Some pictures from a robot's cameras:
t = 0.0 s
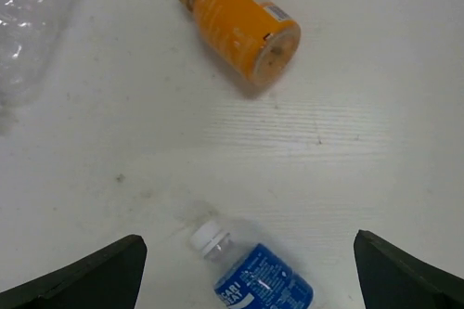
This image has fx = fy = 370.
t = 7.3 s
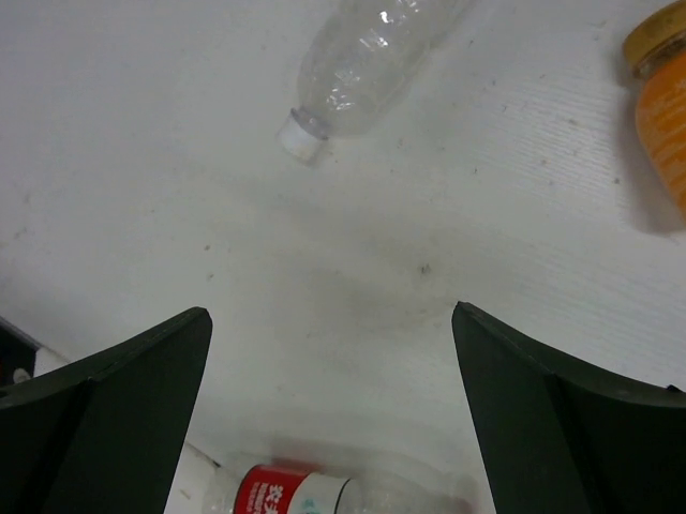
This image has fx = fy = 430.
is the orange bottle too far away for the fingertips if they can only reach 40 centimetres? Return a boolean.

false

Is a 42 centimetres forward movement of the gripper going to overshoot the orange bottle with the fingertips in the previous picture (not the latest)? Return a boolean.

true

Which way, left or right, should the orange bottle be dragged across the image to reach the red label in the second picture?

left

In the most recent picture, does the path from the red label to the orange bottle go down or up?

up

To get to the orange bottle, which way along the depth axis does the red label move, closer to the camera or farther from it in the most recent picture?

closer

